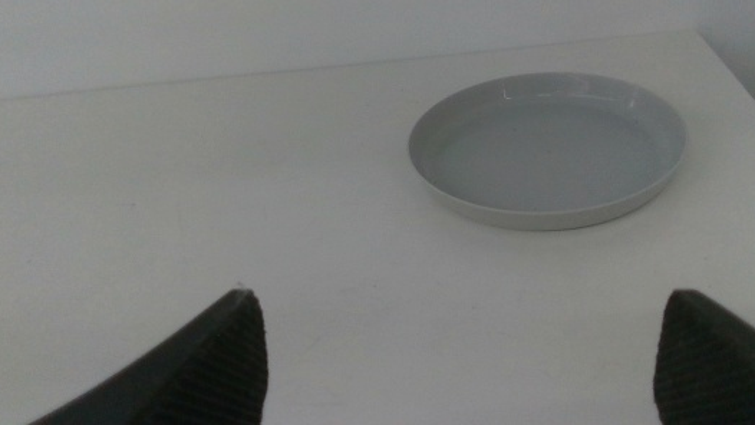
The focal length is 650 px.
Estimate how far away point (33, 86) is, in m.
0.663
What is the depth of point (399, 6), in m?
0.602
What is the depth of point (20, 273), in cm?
40.2
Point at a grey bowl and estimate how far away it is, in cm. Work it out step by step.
Pixel: (546, 150)
Edge pixels: (409, 151), (682, 151)
Span in pixels = 682 − 409 = 273 px
Real span ≈ 17.7 cm
Depth = focal length × real span ÷ span in pixels = 650 × 17.7 ÷ 273 = 42.1 cm
